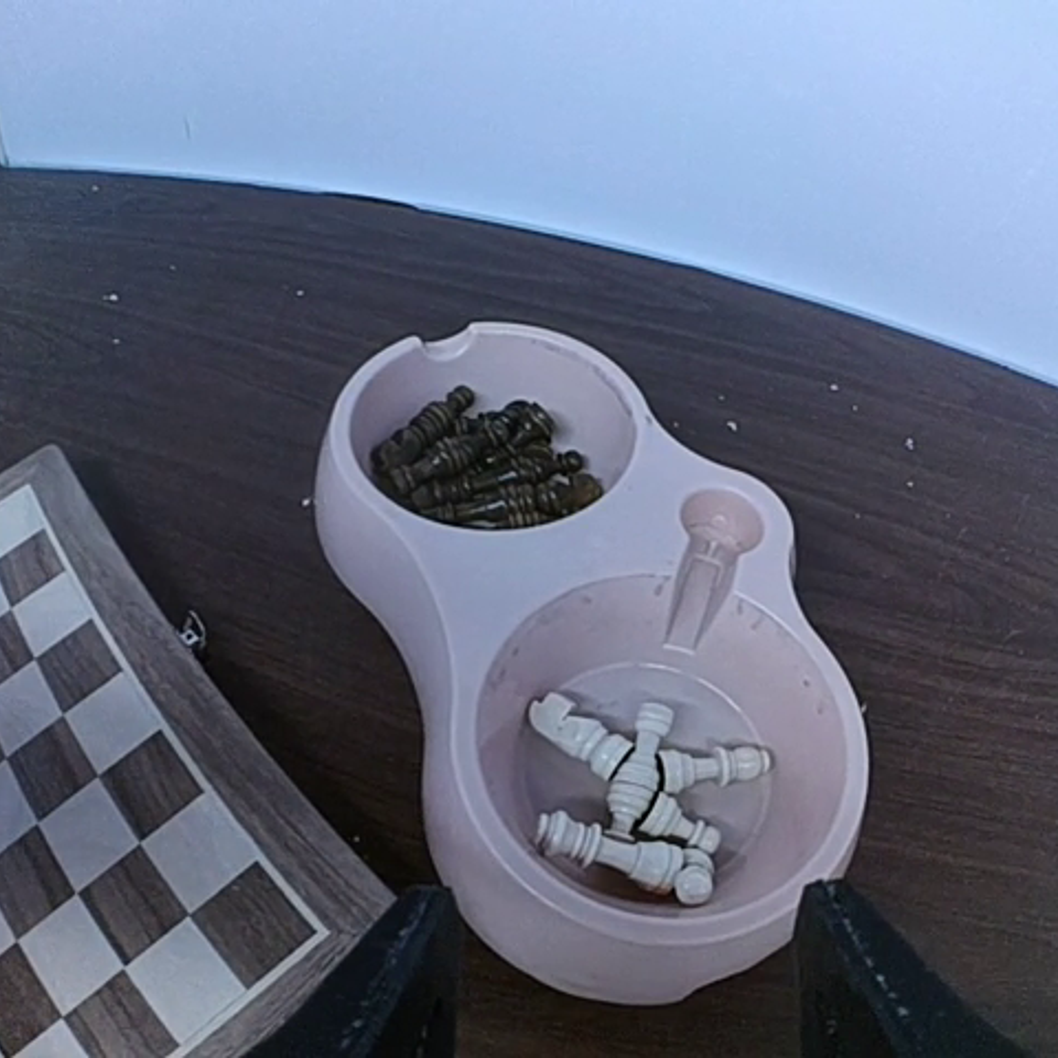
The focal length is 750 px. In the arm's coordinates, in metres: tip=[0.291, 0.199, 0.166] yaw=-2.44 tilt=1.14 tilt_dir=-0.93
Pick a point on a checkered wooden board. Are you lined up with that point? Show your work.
Checkered wooden board: at (93, 909)
Going straight down, the gripper lands at: (569, 1006)
Error right in the picture ~ -0.157 m
Error up in the picture ~ 0.005 m
Picture right, in the arm's axes = (cos(yaw), sin(yaw)) = (cos(-2.44), sin(-2.44)) = (-0.764, -0.645)
Picture up, in the arm's axes = (-sin(yaw), cos(yaw)) = (0.645, -0.764)
Move = error right * picture right + error up * picture up = -0.157 * (-0.764, -0.645) + 0.005 * (0.645, -0.764) = (0.123, 0.097) m
Goal = tip + move = (0.291, 0.199) + (0.123, 0.097) = (0.414, 0.296) m
Length of the move = sqrt(0.123**2 + 0.097**2) = 0.157 m
Lined up (within 0.02 m)? 0.157 >= 0.02, so no
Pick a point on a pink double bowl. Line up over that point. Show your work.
Pink double bowl: at (653, 596)
Going straight down, the gripper lands at: (569, 1006)
Error right in the picture ~ 0.026 m
Error up in the picture ~ 0.139 m
Picture right, in the arm's axes = (cos(yaw), sin(yaw)) = (cos(-2.44), sin(-2.44)) = (-0.764, -0.645)
Picture up, in the arm's axes = (-sin(yaw), cos(yaw)) = (0.645, -0.764)
Move = error right * picture right + error up * picture up = 0.026 * (-0.764, -0.645) + 0.139 * (0.645, -0.764) = (0.070, -0.123) m
Goal = tip + move = (0.291, 0.199) + (0.070, -0.123) = (0.361, 0.076) m
Length of the move = sqrt(0.070**2 + (-0.123)**2) = 0.142 m
Already lined up (within 0.02 m)? 0.142 >= 0.02, so no
